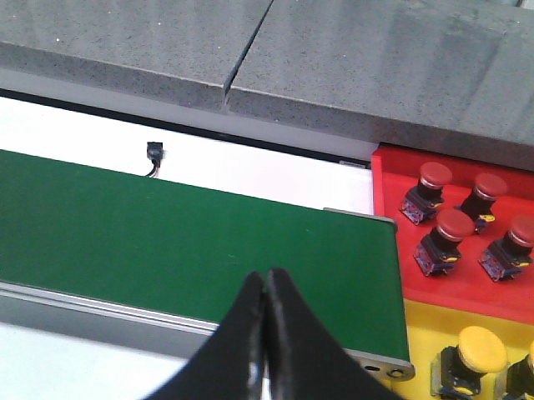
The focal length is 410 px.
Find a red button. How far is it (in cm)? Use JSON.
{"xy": [490, 183], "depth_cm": 48.3}
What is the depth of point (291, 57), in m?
0.625
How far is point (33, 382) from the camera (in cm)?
34.5
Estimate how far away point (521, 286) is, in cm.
47.2
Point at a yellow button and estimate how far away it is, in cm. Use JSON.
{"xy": [482, 352], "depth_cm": 32.3}
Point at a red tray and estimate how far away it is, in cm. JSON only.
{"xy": [465, 289], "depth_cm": 46.1}
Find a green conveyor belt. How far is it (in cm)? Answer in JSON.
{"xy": [143, 242], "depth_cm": 37.7}
